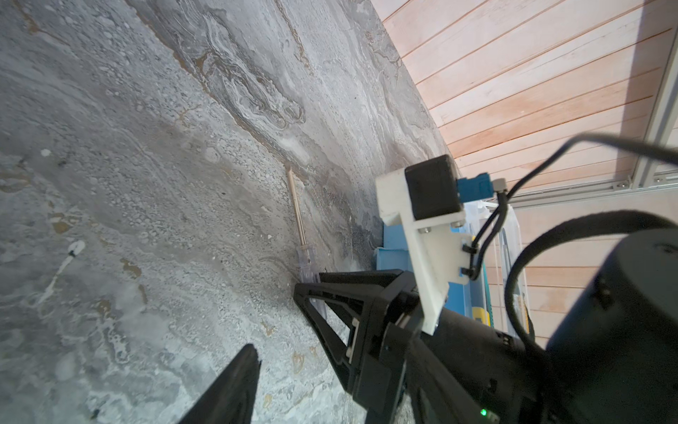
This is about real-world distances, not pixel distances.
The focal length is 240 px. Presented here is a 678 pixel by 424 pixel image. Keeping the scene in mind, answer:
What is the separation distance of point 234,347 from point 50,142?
0.478 feet

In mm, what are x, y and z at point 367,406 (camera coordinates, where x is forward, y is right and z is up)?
(132, 20, -98)

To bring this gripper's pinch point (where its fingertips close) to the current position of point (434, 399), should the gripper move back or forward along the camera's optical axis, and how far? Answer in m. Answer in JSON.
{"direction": "back", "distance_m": 0.024}

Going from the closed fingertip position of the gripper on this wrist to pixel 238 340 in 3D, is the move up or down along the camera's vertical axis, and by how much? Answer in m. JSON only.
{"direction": "down", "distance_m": 0.029}

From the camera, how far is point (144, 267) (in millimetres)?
134

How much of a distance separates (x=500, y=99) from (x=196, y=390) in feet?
2.331

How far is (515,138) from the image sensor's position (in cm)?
62.8

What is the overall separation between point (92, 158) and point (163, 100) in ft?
0.170

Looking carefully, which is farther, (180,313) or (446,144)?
(446,144)

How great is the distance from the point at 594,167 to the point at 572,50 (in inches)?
15.45

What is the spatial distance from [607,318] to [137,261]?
20.8 centimetres

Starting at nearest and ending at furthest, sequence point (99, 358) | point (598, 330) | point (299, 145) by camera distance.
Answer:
1. point (598, 330)
2. point (99, 358)
3. point (299, 145)

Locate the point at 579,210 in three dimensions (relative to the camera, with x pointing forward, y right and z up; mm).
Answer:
(720, 751, 25)

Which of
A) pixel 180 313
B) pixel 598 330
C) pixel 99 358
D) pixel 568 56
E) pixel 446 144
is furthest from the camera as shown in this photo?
pixel 446 144

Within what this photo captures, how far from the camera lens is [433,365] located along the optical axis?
7.7cm

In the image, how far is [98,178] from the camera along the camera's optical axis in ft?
0.409

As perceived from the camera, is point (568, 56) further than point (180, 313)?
Yes

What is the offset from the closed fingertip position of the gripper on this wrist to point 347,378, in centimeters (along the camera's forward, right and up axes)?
(6.4, 1.1, -4.8)

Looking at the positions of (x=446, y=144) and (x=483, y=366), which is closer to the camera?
(x=483, y=366)

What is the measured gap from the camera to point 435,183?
13.3 cm

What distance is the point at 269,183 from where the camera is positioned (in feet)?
0.665

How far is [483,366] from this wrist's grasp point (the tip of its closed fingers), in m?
0.088

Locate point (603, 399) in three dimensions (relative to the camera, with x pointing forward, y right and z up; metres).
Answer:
(0.080, 0.092, -0.057)

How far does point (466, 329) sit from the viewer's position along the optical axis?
0.139 metres

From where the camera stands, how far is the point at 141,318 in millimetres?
131

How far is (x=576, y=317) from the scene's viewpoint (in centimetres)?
9.4

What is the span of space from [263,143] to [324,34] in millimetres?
176
